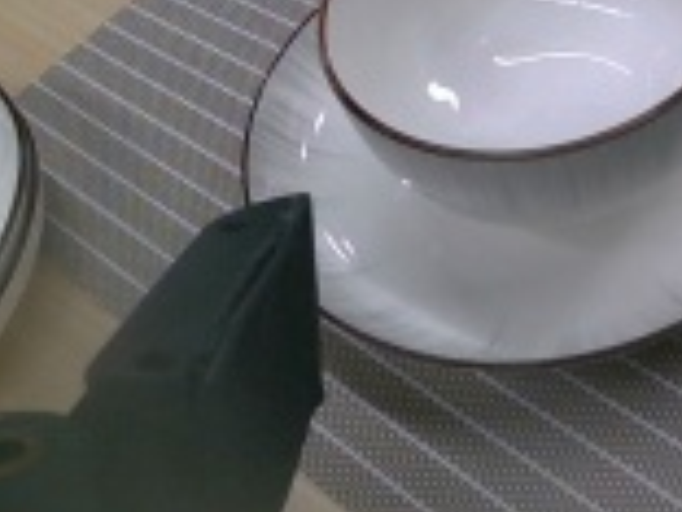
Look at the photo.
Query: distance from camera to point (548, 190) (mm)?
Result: approximately 218 millimeters
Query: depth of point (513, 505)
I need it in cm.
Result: approximately 24.3 centimeters
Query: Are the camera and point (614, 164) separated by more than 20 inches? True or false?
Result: false
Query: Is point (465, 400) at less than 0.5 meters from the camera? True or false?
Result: true
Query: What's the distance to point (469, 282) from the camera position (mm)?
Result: approximately 280 millimeters
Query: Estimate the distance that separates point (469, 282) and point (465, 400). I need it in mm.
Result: approximately 36 millimeters
